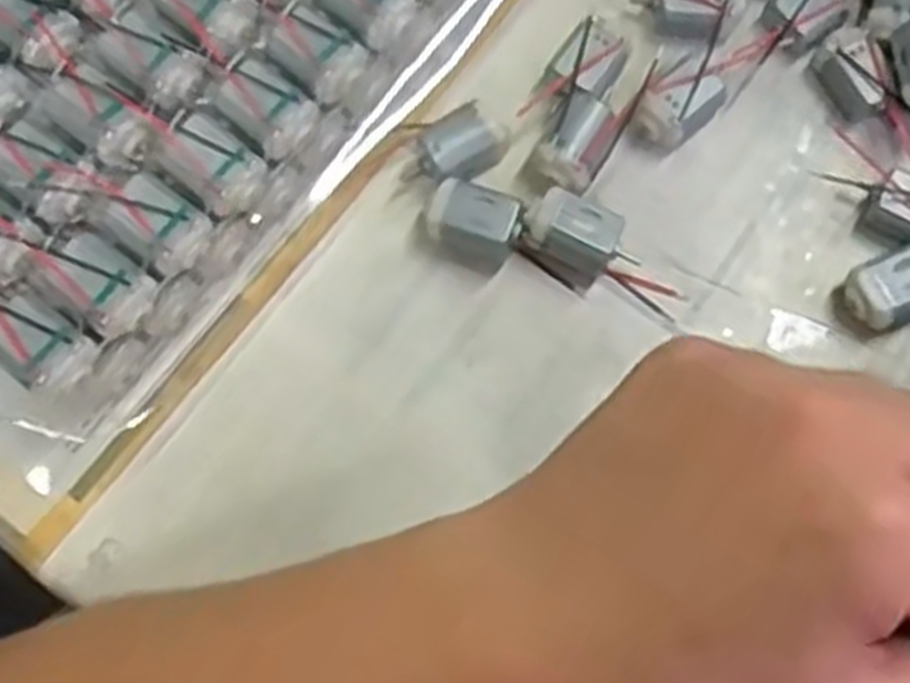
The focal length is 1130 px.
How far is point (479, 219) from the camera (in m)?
0.323
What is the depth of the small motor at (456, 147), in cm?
34.1
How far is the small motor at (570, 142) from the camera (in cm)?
34.2
